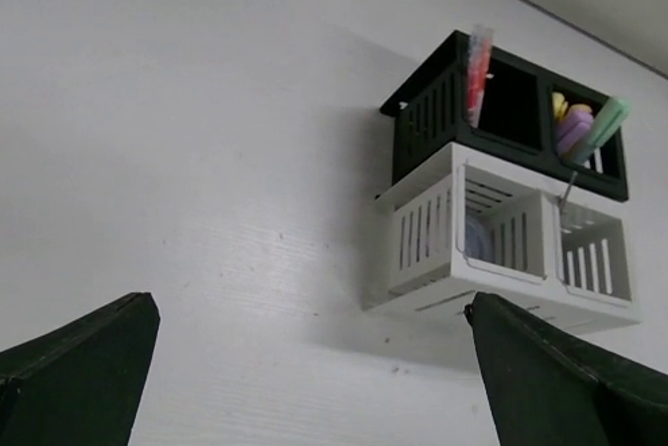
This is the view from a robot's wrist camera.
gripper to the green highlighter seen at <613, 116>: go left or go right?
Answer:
It's right for the green highlighter seen at <613, 116>.
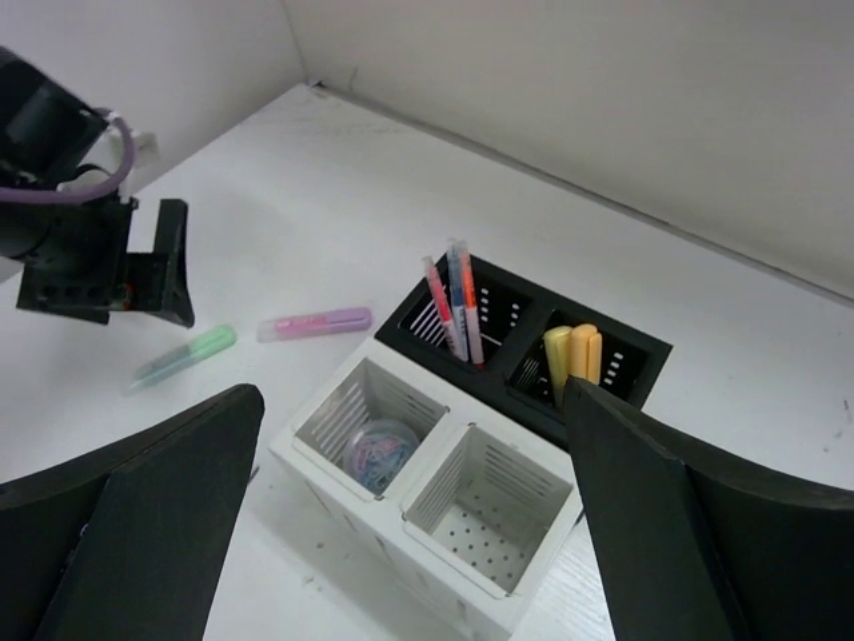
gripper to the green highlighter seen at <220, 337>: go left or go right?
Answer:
It's left for the green highlighter seen at <220, 337>.
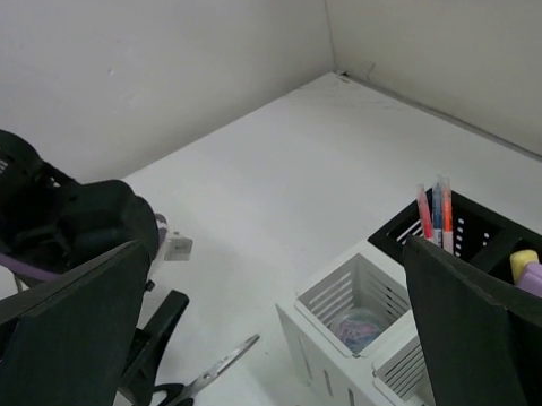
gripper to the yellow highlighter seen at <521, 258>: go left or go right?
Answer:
It's right for the yellow highlighter seen at <521, 258>.
